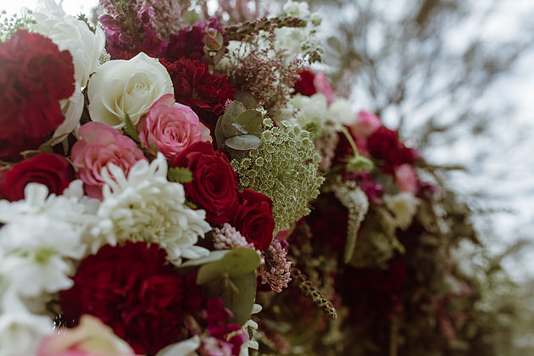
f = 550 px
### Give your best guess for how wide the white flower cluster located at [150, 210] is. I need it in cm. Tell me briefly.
Close to 7.7 centimeters.

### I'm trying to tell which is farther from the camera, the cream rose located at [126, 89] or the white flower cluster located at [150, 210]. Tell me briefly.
I'd go with the cream rose.

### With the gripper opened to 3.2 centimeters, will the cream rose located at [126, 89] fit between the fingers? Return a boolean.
false

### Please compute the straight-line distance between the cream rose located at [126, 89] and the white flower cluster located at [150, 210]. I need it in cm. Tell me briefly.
Around 10.7 centimeters, point to point.

